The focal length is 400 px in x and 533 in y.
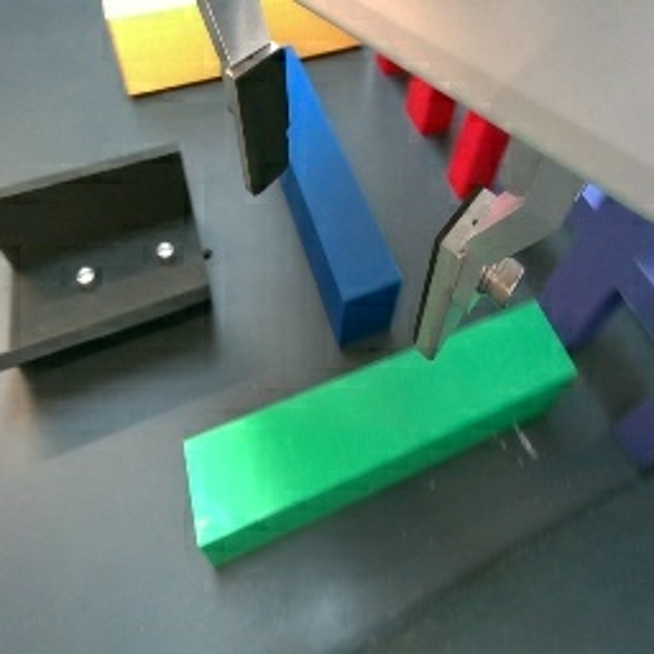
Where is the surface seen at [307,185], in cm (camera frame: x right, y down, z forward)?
(-0.8, -6.9, 25.9)

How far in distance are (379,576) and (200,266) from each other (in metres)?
0.18

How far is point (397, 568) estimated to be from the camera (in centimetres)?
20.0

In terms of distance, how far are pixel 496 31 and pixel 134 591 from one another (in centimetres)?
21.7

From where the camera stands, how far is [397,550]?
0.667ft

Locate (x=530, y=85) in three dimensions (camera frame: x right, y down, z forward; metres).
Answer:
(0.032, -0.028, 0.060)

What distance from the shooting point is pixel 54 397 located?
0.23 m

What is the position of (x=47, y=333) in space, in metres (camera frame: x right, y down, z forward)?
(-0.165, 0.003, 0.239)

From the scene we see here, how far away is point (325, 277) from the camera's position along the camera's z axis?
0.810 ft

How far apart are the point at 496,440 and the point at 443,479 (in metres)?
0.04

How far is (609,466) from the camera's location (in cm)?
22.6

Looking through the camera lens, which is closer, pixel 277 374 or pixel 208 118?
pixel 277 374

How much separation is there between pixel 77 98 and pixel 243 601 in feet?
1.13

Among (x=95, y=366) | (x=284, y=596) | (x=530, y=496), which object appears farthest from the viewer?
(x=95, y=366)

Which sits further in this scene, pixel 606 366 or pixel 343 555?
pixel 606 366

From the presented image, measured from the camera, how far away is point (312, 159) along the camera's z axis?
26.9 cm

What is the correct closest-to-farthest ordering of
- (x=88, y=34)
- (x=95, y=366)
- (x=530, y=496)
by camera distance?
(x=530, y=496), (x=95, y=366), (x=88, y=34)

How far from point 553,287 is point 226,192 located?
235mm

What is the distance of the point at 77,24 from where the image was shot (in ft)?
1.30

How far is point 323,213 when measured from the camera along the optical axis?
249mm

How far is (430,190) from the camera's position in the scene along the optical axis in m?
0.32

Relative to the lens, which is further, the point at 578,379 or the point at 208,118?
the point at 208,118

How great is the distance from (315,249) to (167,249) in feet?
0.33
